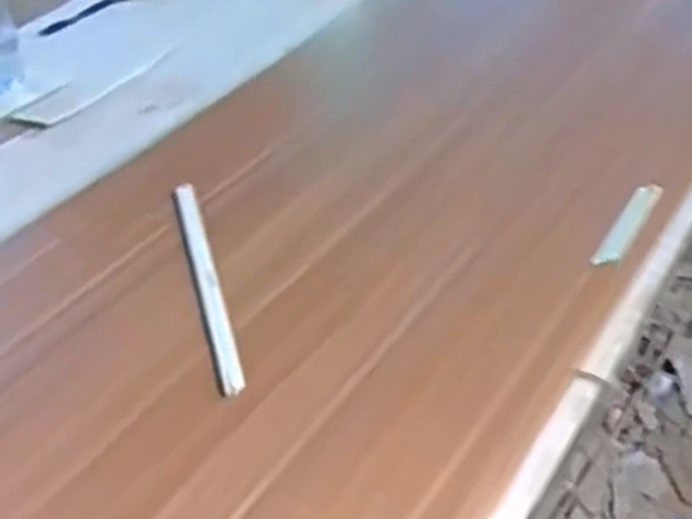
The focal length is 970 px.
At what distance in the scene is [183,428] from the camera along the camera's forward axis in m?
0.88

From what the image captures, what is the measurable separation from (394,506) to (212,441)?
0.591ft

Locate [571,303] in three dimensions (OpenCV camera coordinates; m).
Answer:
(0.237, 0.046, 1.013)

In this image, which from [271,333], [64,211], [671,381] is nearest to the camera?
[271,333]

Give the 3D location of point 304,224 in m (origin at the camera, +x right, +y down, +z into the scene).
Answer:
(-0.049, -0.043, 1.175)

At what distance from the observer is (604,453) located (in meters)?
2.12

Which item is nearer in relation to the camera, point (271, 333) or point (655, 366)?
point (271, 333)

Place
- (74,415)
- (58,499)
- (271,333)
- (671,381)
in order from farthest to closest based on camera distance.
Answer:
(671,381)
(271,333)
(74,415)
(58,499)

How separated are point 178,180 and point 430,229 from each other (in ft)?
1.09

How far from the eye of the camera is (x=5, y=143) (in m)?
1.62

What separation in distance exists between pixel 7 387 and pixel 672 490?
163.3cm

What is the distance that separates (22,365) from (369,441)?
361mm

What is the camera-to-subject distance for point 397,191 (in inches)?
48.59

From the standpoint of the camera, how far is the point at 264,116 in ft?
4.69

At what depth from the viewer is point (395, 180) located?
1.25 meters

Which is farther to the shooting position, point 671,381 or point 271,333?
point 671,381

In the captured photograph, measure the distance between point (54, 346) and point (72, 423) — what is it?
12.7 cm

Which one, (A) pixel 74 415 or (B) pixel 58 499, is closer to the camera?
(B) pixel 58 499

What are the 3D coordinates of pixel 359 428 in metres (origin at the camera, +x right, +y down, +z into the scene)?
(0.012, 0.151, 0.869)

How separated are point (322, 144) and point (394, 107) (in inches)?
6.82

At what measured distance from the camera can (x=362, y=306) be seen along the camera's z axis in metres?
1.02

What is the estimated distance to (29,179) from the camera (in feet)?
5.25

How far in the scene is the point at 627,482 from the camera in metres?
2.14
